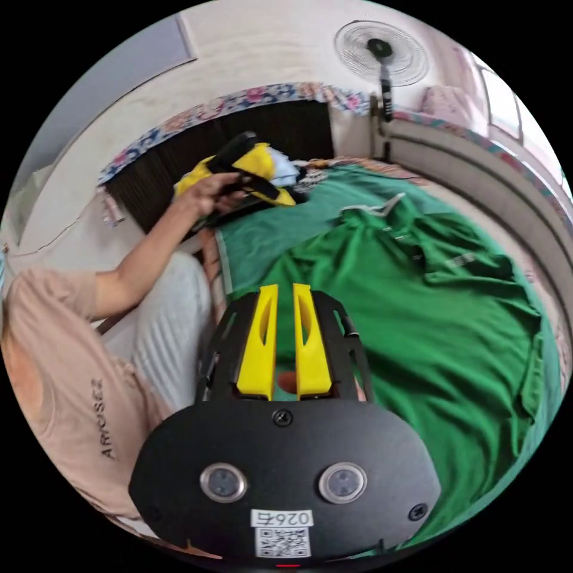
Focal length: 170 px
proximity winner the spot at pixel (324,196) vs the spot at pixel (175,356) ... the spot at pixel (175,356)
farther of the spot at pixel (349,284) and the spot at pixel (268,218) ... the spot at pixel (268,218)
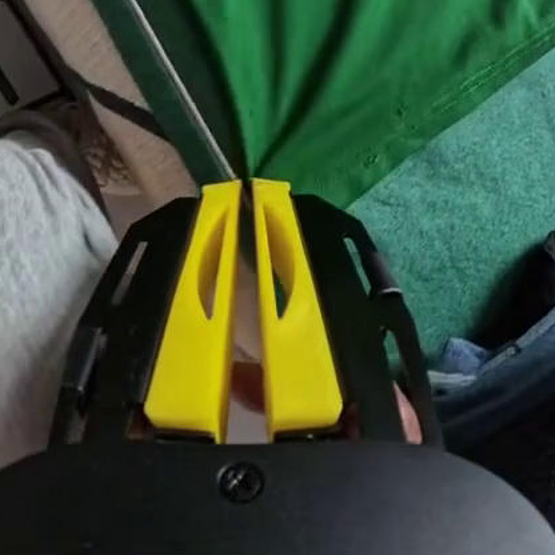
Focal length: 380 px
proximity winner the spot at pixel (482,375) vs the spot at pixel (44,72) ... the spot at pixel (482,375)
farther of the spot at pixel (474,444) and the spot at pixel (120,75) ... the spot at pixel (474,444)
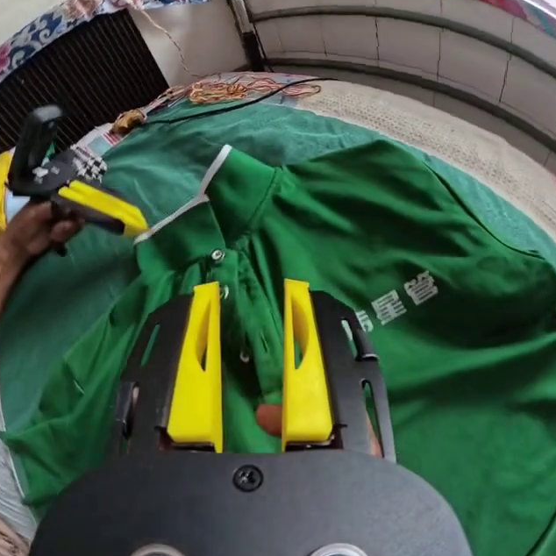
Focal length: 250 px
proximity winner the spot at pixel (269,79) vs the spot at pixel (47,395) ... the spot at pixel (47,395)
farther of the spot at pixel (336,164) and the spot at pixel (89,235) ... the spot at pixel (89,235)
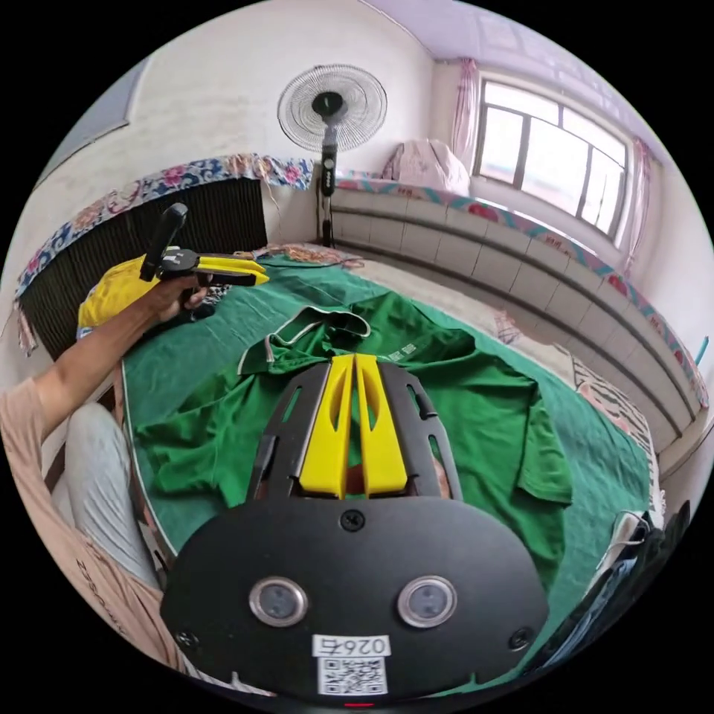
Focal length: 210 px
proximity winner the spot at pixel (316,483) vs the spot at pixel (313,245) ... the spot at pixel (316,483)
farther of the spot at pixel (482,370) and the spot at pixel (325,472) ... the spot at pixel (482,370)
